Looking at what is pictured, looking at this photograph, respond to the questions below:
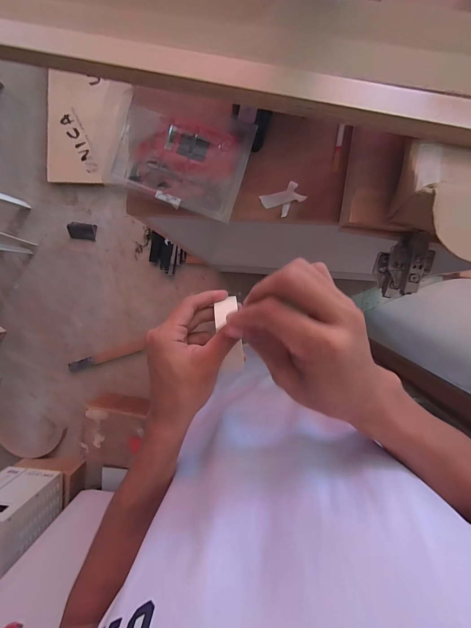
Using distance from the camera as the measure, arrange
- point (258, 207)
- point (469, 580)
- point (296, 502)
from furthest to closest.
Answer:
point (258, 207)
point (296, 502)
point (469, 580)

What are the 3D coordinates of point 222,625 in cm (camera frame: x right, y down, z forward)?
(-0.7, 16.7, 15.5)

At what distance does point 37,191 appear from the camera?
4.807ft

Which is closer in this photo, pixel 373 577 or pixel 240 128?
pixel 373 577

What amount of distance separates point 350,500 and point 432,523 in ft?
0.168

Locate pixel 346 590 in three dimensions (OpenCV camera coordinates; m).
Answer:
(0.060, 0.150, 0.156)

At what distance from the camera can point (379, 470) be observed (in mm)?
238

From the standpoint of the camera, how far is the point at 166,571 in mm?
196

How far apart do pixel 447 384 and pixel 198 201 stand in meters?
0.691

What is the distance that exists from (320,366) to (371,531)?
110 mm

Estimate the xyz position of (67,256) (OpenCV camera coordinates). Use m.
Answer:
(-0.842, -0.290, 1.450)

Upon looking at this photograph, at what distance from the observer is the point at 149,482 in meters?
0.290

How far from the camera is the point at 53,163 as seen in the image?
1.414m

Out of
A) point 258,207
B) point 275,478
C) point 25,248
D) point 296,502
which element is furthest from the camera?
point 25,248

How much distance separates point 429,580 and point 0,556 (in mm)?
1587

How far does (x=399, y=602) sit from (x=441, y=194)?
0.314 metres

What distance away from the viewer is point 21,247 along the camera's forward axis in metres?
1.406

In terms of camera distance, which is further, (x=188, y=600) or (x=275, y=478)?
(x=275, y=478)

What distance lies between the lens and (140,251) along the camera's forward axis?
1.425 m

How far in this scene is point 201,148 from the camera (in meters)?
0.383

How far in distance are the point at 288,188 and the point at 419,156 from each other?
0.516 feet

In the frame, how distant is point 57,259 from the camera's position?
1.456m

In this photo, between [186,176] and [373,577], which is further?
[186,176]
